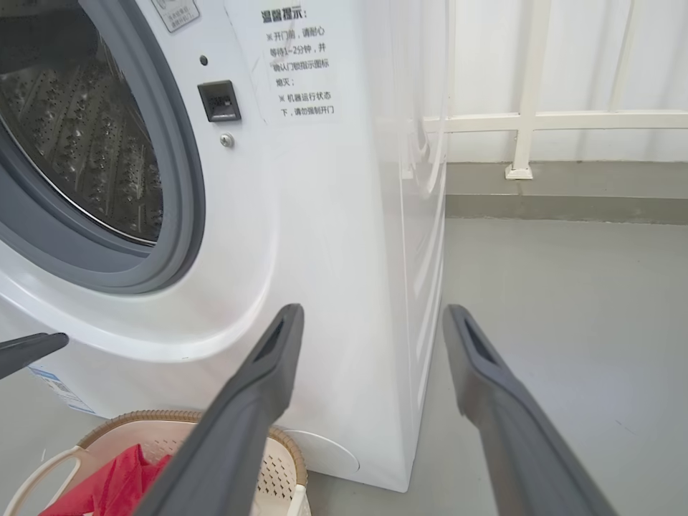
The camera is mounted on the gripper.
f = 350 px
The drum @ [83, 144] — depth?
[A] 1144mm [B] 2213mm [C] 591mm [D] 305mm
[C]
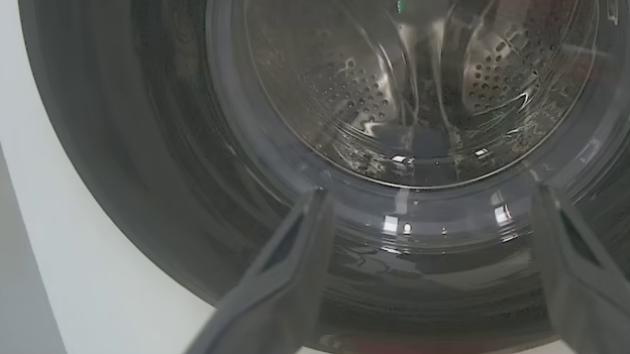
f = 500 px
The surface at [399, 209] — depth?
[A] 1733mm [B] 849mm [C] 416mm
[C]
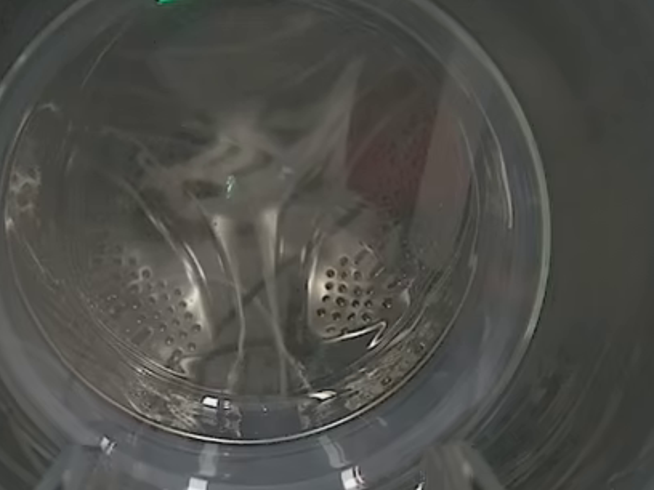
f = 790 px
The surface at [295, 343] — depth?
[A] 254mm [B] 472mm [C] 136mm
[B]
